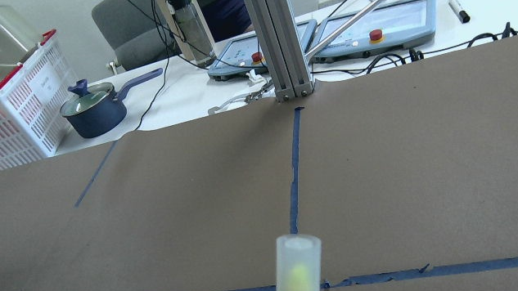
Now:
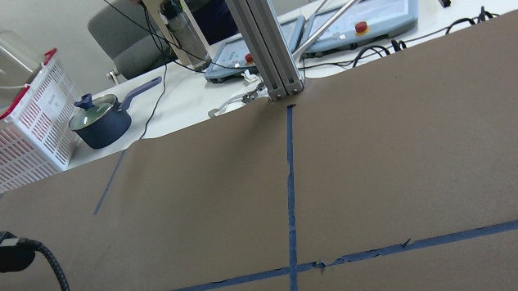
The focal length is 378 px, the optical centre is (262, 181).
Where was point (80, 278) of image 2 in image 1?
[52, 275]
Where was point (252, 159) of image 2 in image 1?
[253, 161]
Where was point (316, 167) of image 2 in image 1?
[323, 175]
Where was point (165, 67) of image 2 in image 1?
[167, 60]
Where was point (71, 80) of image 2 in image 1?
[68, 65]
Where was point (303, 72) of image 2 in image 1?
[312, 75]
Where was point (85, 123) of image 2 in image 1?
[77, 110]
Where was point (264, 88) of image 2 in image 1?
[270, 89]
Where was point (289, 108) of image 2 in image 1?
[296, 110]
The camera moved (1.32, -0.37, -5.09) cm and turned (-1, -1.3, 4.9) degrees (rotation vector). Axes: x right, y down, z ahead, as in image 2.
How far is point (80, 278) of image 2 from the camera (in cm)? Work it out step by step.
Same point in image 1: (52, 275)
Lens distortion: small
With the camera's turn undone = (52, 275) rotated by (1, 1.3, -4.9) degrees = (72, 284)
Disparity in x = 72 - 80 = -8 px, too small to triangulate
Depth by eye ≈ 60.9 cm
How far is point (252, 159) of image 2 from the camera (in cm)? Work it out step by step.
Same point in image 1: (253, 161)
Lens distortion: small
With the camera's turn undone = (253, 161) rotated by (1, 1.3, -4.9) degrees = (260, 155)
Disparity in x = 260 - 252 = 8 px, too small to triangulate
Depth by eye ≈ 63.2 cm
